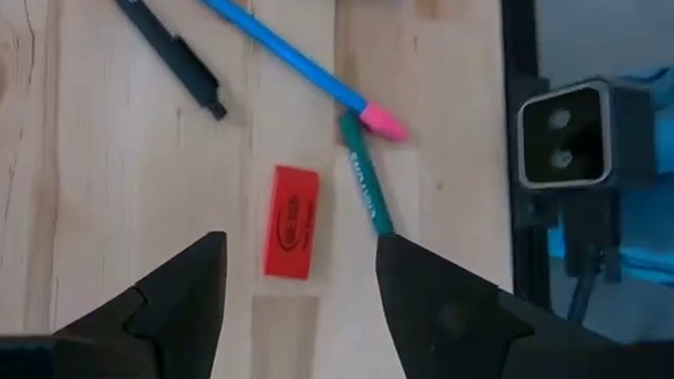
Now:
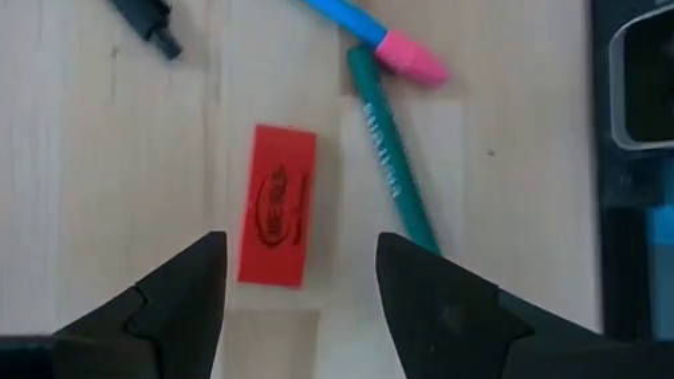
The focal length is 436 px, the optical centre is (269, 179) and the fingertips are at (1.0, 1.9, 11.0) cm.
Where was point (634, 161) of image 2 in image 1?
[535, 195]
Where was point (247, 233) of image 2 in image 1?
[270, 240]
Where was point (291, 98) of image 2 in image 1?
[300, 146]
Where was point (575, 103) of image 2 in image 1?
[496, 154]
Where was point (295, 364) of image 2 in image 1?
[302, 337]
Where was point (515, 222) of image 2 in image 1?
[455, 237]
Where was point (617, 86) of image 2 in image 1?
[521, 144]
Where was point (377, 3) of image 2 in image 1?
[360, 82]
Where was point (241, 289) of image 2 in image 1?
[265, 280]
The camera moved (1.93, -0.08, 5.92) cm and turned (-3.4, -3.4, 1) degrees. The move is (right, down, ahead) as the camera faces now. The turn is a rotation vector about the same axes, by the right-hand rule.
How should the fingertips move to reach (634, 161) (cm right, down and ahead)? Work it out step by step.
Match in image 1: (535, 195)
Lens distortion: small
Corrected for the turn = (535, 195) rotated by (3.4, 3.4, -1) degrees = (572, 164)
Shift in x = 572 - 634 = -62 px
Pixels from centre = 572 - 269 = 303 px
Depth = (focal length * move right - pixels from centre * move ahead) / shift = (436 * 1.93 - 303 * 5.92) / (-62) = (841.48 - 1793.76) / (-62) = -952.28 / (-62) = 15.4 cm
Right of the camera ~ 13.1 cm
Down from the camera ~ -0.6 cm
From the fingertips = (right, down, depth) - fingertips = (13.1, -0.6, 15.4) - (1.0, 1.9, 11.0) = (12.1, -2.5, 4.4) cm
Between the fingers? no
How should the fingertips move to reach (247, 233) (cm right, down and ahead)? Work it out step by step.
Match in image 1: (270, 240)
Lens distortion: small
Corrected for the turn = (270, 240) rotated by (3.4, 3.4, -1) degrees = (297, 214)
Shift in x = 297 - 247 = 50 px
Pixels from centre = 297 - 269 = 28 px
Depth = (focal length * move right - pixels from centre * move ahead) / shift = (436 * 1.93 - 28 * 5.92) / 50 = (841.48 - 165.76) / 50 = 675.72 / 50 = 13.5 cm
Right of the camera = (x - centre x) * depth / focal length = (247 - 269) * 13.5 / 436 = -0.7 cm
Down from the camera = (y - centre y) * depth / focal length = (233 - 179) * 13.5 / 436 = 1.7 cm
From the fingertips = (right, down, depth) - fingertips = (-0.7, 1.7, 13.5) - (1.0, 1.9, 11.0) = (-1.7, -0.2, 2.5) cm
Between the fingers? no
